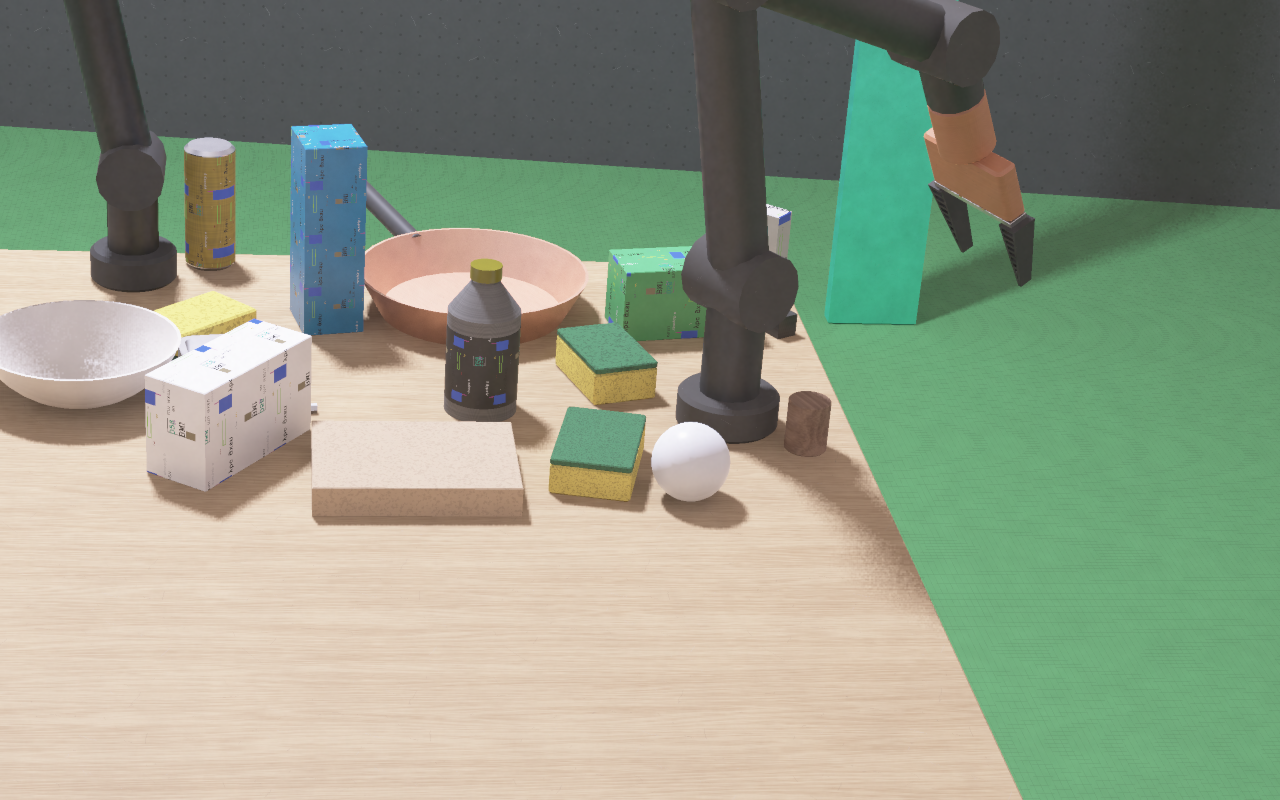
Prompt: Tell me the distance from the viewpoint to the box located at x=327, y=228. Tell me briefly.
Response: Roughly 2.31 m.

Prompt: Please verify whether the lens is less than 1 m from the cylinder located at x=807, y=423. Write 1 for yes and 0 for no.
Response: 0

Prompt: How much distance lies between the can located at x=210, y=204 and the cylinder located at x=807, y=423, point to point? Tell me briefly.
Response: Roughly 0.71 m in a straight line.

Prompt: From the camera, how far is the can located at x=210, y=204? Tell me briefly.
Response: Around 2.45 m.

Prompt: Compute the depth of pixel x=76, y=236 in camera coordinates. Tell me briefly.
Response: The camera is 4.96 m from pixel x=76, y=236.

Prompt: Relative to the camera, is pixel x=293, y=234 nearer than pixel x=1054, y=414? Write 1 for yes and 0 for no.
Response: 1

